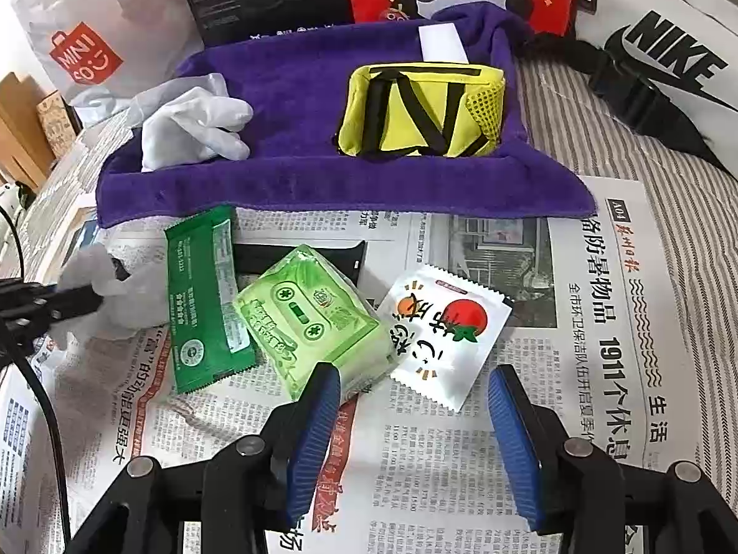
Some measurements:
With the gripper opened to 7 centimetres, will the light green tissue pack fit between the fingers?
A: No
B: Yes
Answer: B
the depth at the dark green packet?
A: 31.7 centimetres
B: 21.1 centimetres
C: 47.6 centimetres
D: 14.1 centimetres
Answer: B
Estimate the camera's range to the light green tissue pack.
A: 17.4 centimetres
B: 31.6 centimetres
Answer: A
Which one is closer to the lens, the yellow pouch or the white tomato-print sachet, in this image?
A: the white tomato-print sachet
B: the yellow pouch
Answer: A
